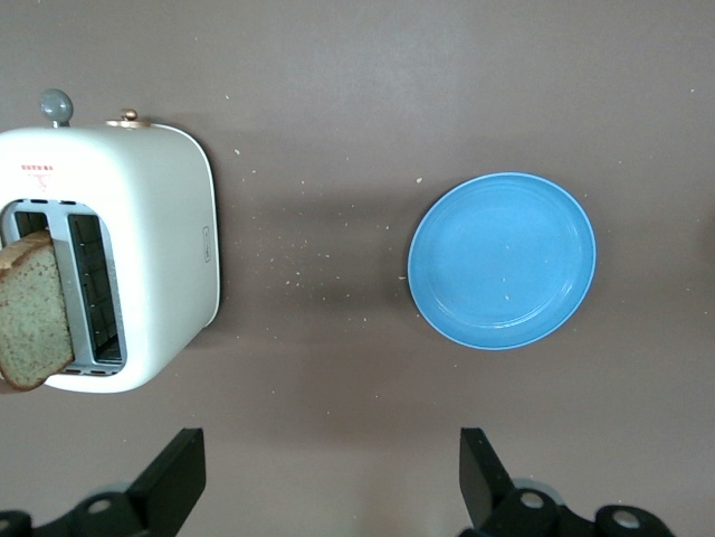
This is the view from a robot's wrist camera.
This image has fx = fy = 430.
Relative to the gripper's current aim, how far over and up or down is the toaster at 120,189 (mm)?
Answer:
left: 168 millimetres; up: 110 millimetres
Give me the fingertip distance to the bread slice at 36,344. Measure in mm.
Answer:
about 284 millimetres
How far is the toaster at 120,189 beyond where the jaws currently end, along the gripper axis (mm)?
Answer:
about 163 millimetres
